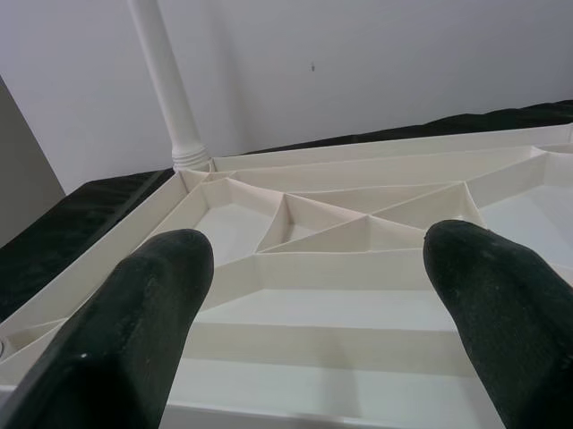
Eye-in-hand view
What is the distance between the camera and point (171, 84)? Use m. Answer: 0.421
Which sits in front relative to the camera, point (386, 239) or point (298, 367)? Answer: point (298, 367)
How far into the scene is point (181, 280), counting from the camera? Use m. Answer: 0.082
